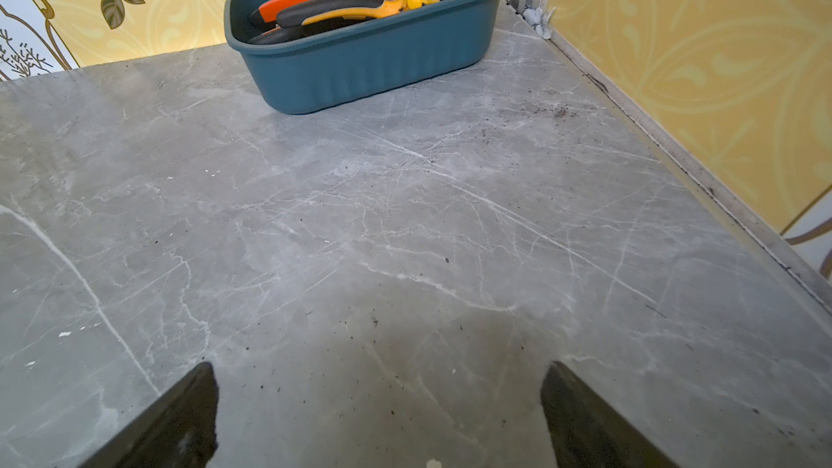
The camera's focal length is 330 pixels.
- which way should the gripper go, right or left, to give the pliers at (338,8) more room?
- right
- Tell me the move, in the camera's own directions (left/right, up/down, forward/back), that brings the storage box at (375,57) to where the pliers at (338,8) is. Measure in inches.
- 1.2 inches left, 1.5 inches up, 0.1 inches forward
